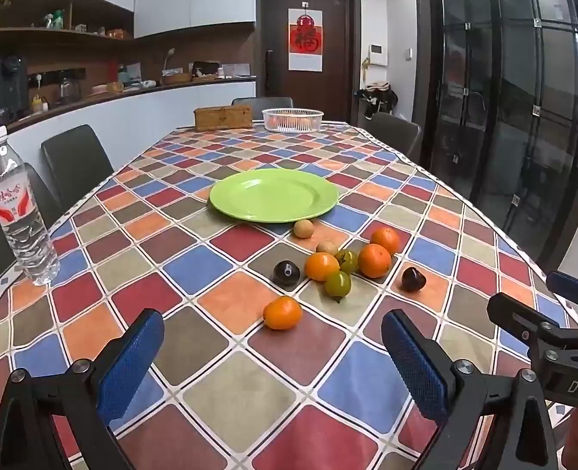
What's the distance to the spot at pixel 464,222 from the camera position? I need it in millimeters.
433 mm.
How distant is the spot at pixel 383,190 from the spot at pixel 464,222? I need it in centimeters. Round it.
18 cm.
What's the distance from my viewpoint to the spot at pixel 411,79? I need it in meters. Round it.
1.73 m.
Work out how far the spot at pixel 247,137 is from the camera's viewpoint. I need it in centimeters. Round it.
92 cm.
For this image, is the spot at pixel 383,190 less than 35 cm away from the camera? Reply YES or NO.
NO.
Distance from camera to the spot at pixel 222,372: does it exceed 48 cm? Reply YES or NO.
NO.
